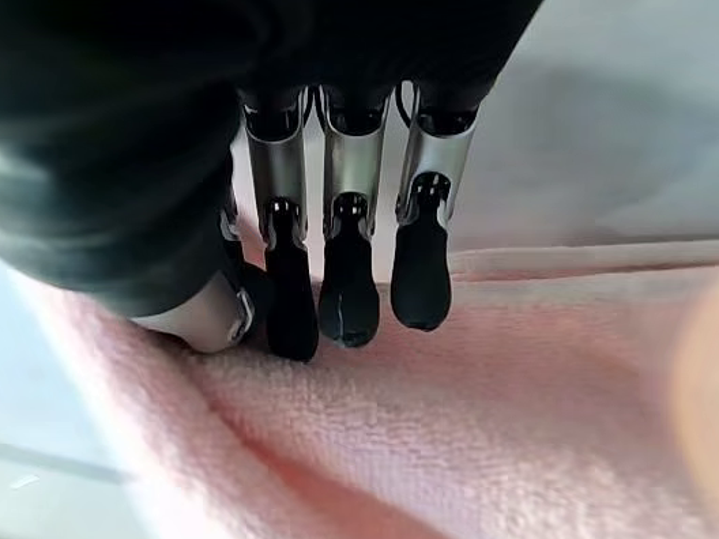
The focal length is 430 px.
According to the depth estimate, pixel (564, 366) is 18.5 cm from the camera.
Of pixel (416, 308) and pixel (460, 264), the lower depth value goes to pixel (416, 308).
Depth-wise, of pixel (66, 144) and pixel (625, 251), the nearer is pixel (66, 144).
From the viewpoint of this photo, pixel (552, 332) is 19.5 cm away.
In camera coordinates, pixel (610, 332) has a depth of 21.4 cm.
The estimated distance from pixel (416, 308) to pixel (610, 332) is 13.9 cm.
